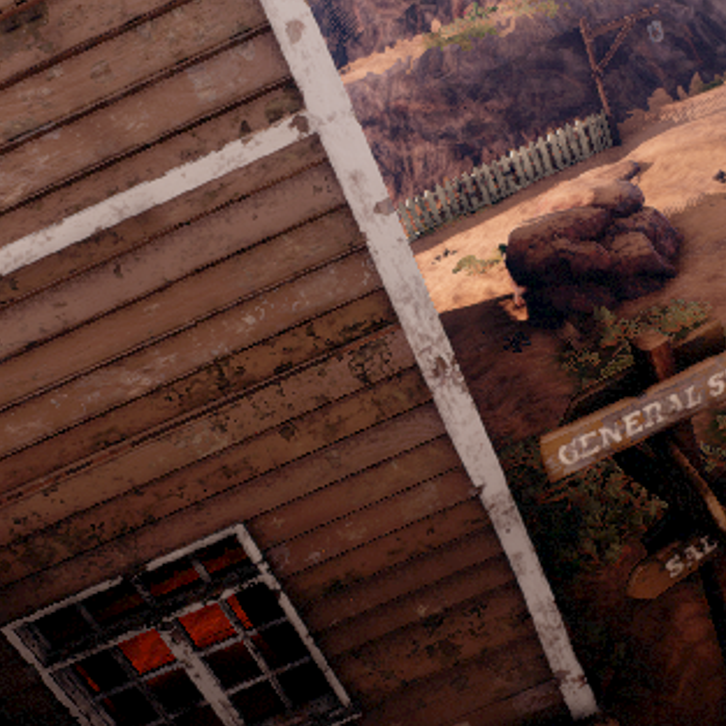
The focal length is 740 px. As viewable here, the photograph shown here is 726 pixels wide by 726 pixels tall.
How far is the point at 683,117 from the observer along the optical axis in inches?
702

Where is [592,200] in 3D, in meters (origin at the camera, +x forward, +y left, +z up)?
(12.22, -3.81, 2.68)

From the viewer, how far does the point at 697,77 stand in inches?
764

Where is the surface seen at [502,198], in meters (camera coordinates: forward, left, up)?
(18.14, -3.43, 4.03)

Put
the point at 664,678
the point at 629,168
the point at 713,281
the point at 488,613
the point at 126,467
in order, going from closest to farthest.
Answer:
the point at 126,467, the point at 488,613, the point at 664,678, the point at 713,281, the point at 629,168

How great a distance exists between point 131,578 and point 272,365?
147 centimetres

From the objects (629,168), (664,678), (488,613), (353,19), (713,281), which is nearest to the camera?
(488,613)

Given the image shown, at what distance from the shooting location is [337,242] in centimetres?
339

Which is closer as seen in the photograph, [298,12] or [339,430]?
[298,12]

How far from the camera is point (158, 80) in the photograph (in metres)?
3.07

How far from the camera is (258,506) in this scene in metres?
3.88

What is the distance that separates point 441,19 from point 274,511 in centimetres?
2261

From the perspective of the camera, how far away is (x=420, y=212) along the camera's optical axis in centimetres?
1944

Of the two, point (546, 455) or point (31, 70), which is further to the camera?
point (546, 455)

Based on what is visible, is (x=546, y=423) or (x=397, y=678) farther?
(x=546, y=423)

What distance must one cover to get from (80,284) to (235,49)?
123 centimetres

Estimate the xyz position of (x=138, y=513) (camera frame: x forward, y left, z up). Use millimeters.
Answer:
(3819, 1146, -772)

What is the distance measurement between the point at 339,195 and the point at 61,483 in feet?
6.45

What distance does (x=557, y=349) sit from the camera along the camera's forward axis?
36.0ft

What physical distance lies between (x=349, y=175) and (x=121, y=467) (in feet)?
5.94

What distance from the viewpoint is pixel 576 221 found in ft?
38.8

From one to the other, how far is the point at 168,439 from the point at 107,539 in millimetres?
665

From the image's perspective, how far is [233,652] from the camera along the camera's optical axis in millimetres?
6701
